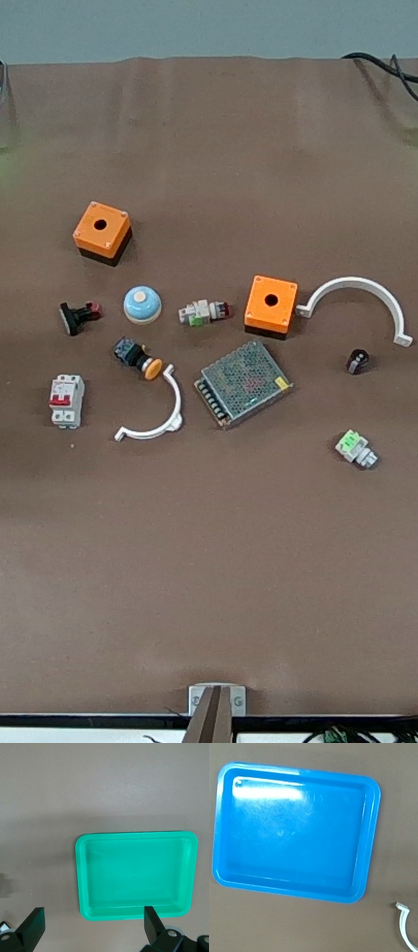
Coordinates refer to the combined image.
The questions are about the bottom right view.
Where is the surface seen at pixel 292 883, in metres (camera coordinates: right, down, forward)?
(-0.047, 0.081, 0.631)

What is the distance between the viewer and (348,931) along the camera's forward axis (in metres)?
0.64

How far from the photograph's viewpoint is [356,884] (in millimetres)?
612

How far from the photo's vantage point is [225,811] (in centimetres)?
60.4

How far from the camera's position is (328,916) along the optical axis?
0.64 m

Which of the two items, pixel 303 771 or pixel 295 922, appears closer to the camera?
pixel 303 771

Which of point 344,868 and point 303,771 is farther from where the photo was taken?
point 344,868

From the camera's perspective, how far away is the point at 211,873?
0.64 m

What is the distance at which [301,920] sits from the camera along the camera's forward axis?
2.114 ft

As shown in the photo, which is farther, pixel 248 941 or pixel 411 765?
pixel 248 941

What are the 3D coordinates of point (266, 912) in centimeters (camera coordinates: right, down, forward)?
(-10.9, 15.0, 64.4)

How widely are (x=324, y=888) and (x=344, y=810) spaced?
17.5 centimetres

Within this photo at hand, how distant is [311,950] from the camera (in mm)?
652

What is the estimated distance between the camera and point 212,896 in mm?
644

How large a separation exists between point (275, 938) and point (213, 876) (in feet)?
0.67

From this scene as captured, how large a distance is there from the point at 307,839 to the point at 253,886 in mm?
156

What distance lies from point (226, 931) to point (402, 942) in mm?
411
